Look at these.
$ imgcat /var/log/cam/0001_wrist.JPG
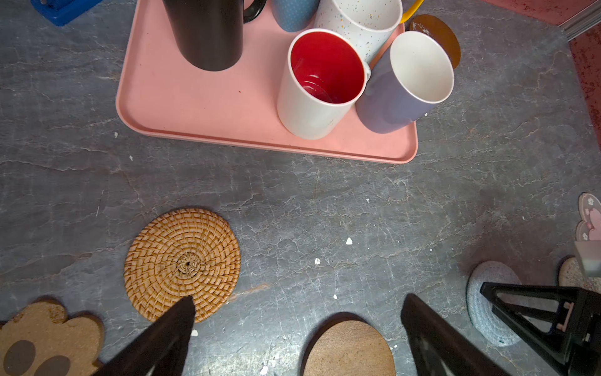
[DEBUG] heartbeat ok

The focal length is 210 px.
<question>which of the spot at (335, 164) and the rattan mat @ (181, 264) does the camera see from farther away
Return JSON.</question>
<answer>{"answer": "spot at (335, 164)"}</answer>
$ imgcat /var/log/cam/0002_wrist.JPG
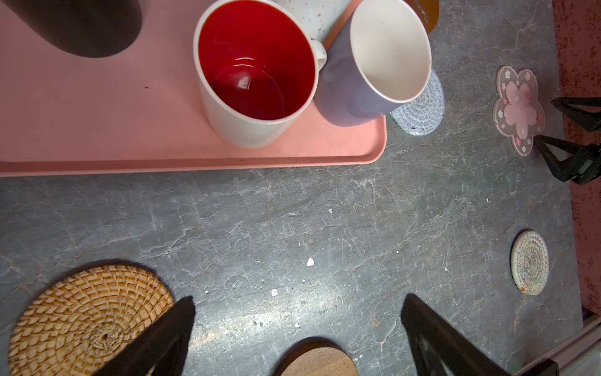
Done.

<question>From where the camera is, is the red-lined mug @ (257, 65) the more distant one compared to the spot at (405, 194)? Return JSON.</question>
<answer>{"answer": false}</answer>
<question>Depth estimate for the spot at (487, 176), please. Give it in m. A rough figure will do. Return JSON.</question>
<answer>{"answer_m": 0.35}</answer>
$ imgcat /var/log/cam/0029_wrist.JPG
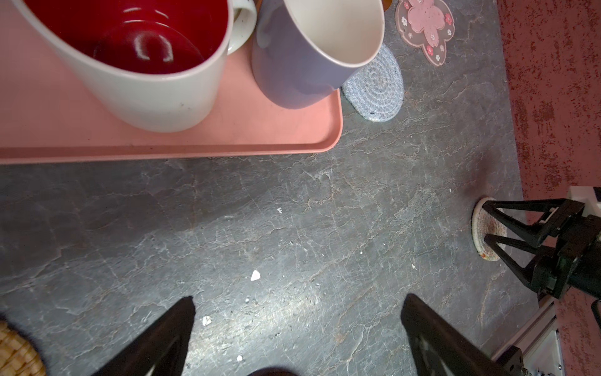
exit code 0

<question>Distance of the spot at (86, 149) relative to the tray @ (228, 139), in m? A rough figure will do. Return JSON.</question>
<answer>{"answer_m": 0.09}</answer>
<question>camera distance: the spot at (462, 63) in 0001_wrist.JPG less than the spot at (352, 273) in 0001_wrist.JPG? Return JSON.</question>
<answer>{"answer": false}</answer>
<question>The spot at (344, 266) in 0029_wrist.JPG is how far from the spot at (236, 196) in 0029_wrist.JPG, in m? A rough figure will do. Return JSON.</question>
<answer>{"answer_m": 0.14}</answer>
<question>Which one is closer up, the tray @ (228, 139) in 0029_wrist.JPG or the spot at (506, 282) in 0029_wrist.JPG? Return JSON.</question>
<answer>{"answer": "tray @ (228, 139) in 0029_wrist.JPG"}</answer>
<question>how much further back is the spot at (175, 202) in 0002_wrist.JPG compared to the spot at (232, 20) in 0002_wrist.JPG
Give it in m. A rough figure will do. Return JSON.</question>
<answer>{"answer_m": 0.04}</answer>
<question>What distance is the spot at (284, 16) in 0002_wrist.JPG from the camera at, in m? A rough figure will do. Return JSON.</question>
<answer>{"answer_m": 0.15}</answer>
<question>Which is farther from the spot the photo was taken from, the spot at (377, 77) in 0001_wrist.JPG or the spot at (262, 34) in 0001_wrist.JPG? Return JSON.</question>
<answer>{"answer": "spot at (262, 34) in 0001_wrist.JPG"}</answer>
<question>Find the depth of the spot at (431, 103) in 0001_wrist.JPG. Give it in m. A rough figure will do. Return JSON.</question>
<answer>{"answer_m": 0.23}</answer>
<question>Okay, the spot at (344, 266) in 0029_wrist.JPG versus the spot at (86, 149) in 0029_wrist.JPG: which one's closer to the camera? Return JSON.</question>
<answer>{"answer": "spot at (86, 149) in 0029_wrist.JPG"}</answer>
